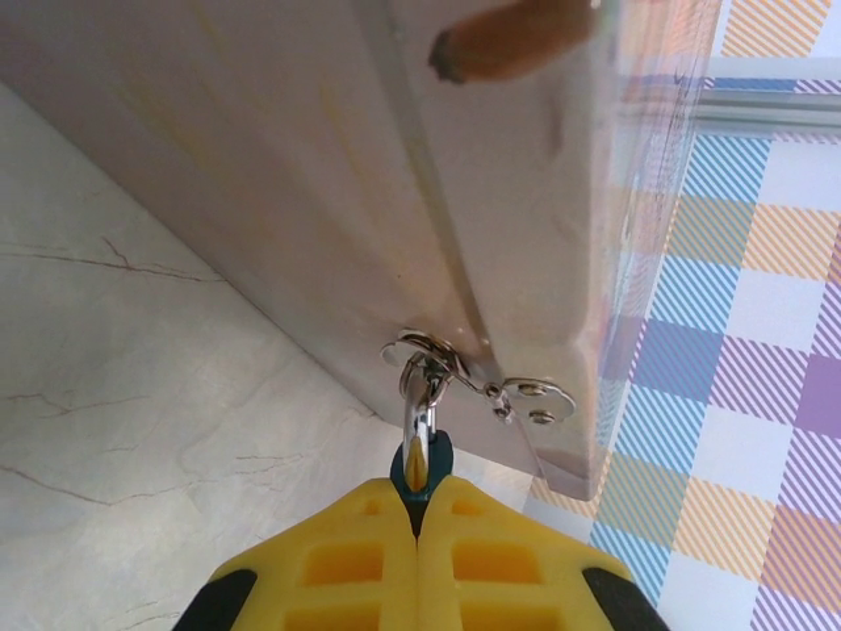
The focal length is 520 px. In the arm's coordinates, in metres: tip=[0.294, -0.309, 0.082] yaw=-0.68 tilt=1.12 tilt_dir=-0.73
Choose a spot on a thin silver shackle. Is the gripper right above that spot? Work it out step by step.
Thin silver shackle: pixel (417, 397)
Going straight down, the gripper lands at: (169, 416)
Gap right in the image ~ 0.010 m
Gap up in the image ~ 0.017 m
Image right, in the arm's axes = (cos(yaw), sin(yaw)) = (cos(-0.68), sin(-0.68)) = (0.778, -0.629)
Image up, in the arm's axes = (-sin(yaw), cos(yaw)) = (0.629, 0.778)
Move = gap right * image right + gap up * image up = 0.010 * (0.778, -0.629) + 0.017 * (0.629, 0.778) = (0.018, 0.007) m
Target = tip + move = (0.294, -0.309) + (0.018, 0.007) = (0.312, -0.302) m
Length of the move = sqrt(0.018**2 + 0.007**2) = 0.019 m
Lined up (within 0.02 m)? 0.019 < 0.02, so yes
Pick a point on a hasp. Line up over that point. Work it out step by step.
Hasp: pixel (526, 395)
Going straight down, the gripper lands at: (169, 416)
Gap right in the image ~ 0.026 m
Gap up in the image ~ 0.012 m
Image right, in the arm's axes = (cos(yaw), sin(yaw)) = (cos(-0.68), sin(-0.68)) = (0.778, -0.629)
Image up, in the arm's axes = (-sin(yaw), cos(yaw)) = (0.629, 0.778)
Move = gap right * image right + gap up * image up = 0.026 * (0.778, -0.629) + 0.012 * (0.629, 0.778) = (0.028, -0.007) m
Target = tip + move = (0.294, -0.309) + (0.028, -0.007) = (0.322, -0.316) m
Length of the move = sqrt(0.028**2 + (-0.007)**2) = 0.029 m
Lined up before moving (within 0.02 m)? 0.029 >= 0.02, so no
